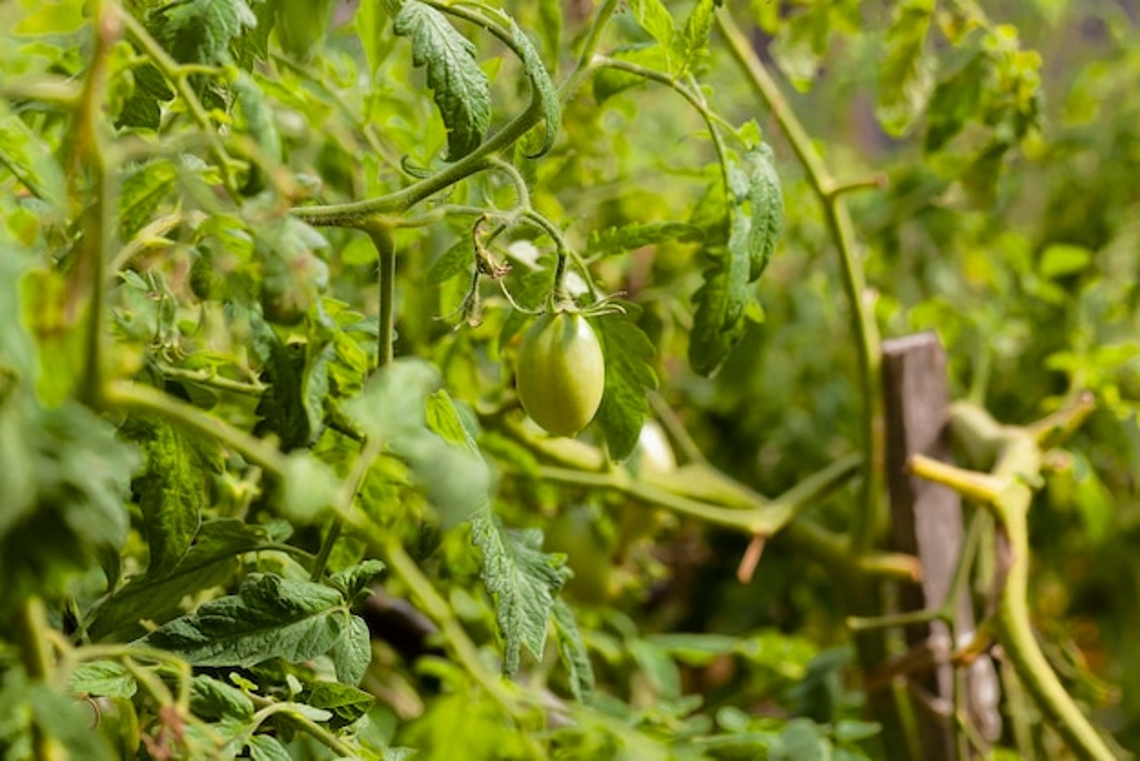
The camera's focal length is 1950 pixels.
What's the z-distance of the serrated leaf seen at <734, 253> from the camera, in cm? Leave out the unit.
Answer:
76.4
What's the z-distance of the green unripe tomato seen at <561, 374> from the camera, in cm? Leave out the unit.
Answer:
70.6
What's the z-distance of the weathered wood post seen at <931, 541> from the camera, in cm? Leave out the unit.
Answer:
114.3
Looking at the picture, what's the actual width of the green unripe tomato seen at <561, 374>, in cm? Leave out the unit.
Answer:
3.2
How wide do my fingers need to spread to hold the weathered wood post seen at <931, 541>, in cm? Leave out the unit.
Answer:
4.1
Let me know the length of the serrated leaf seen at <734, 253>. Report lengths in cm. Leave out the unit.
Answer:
9.4
